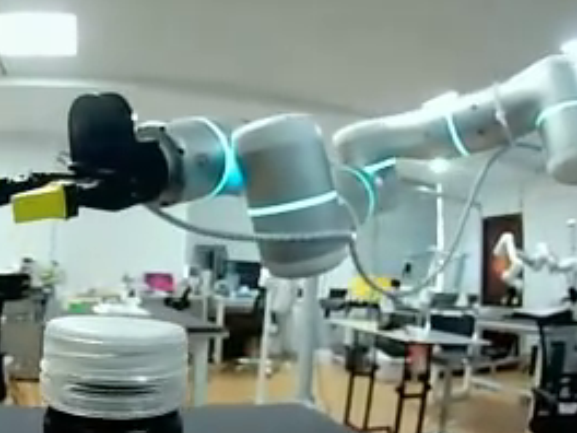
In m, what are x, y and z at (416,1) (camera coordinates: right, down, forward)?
(0.725, -1.104, 2.174)

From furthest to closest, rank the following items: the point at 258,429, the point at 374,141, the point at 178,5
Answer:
the point at 178,5, the point at 374,141, the point at 258,429

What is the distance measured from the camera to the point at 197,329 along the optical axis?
1570 millimetres

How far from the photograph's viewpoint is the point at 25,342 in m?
2.488

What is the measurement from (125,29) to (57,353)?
103.40 inches

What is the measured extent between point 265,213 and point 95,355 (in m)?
0.377

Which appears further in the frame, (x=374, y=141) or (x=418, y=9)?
(x=418, y=9)

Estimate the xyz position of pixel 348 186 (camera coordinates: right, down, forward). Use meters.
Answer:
(0.083, -0.041, 0.633)

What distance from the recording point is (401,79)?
304.6cm

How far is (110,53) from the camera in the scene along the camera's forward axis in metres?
2.573

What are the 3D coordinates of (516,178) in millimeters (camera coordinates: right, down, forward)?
(2982, -559, 5459)

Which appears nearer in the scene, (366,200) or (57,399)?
(57,399)

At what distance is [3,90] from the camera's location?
265.9 centimetres

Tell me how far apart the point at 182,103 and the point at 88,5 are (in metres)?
1.188

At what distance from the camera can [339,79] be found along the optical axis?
3072 mm

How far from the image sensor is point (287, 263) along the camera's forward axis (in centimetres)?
47.7

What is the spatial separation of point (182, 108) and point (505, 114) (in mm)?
2886

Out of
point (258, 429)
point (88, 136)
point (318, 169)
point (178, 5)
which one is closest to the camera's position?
point (88, 136)

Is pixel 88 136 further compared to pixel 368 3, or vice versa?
pixel 368 3

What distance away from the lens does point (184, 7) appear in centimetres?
221.8

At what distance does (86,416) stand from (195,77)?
312.5 centimetres

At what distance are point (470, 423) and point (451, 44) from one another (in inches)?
107.28

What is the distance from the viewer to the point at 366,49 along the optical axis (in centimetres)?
268.1
